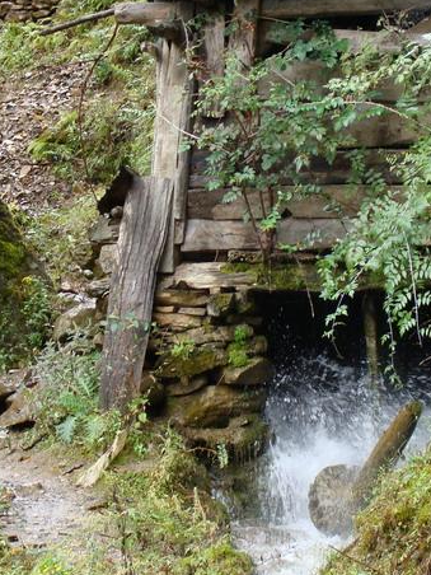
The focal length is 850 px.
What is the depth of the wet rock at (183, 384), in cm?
691.4
